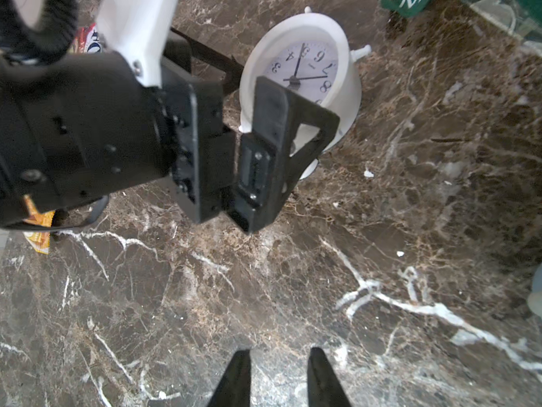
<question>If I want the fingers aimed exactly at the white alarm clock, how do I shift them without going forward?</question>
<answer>0.018 m right, then 0.098 m up.</answer>
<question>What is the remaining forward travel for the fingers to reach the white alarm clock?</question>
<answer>About 0.164 m.</answer>
